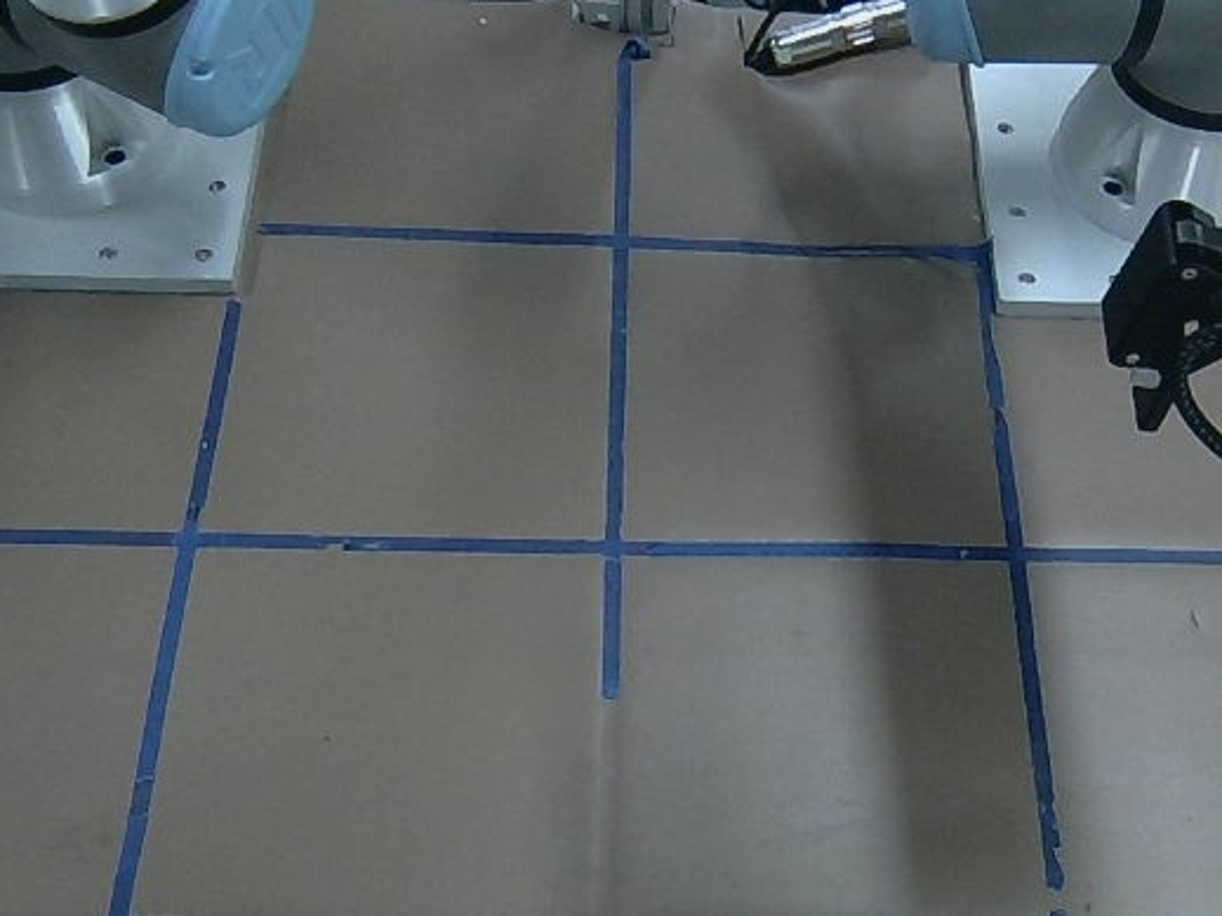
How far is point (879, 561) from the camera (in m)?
0.980
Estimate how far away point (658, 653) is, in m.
0.936
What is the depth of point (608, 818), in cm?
88.2
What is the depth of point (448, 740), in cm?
90.3
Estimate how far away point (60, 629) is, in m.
0.928
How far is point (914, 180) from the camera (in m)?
1.136
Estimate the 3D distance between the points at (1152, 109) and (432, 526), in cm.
52.1
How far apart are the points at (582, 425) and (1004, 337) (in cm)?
28.2
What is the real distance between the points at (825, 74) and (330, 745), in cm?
60.9
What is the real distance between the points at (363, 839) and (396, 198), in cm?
47.0
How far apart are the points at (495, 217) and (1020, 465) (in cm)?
39.0
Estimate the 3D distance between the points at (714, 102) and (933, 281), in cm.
21.8
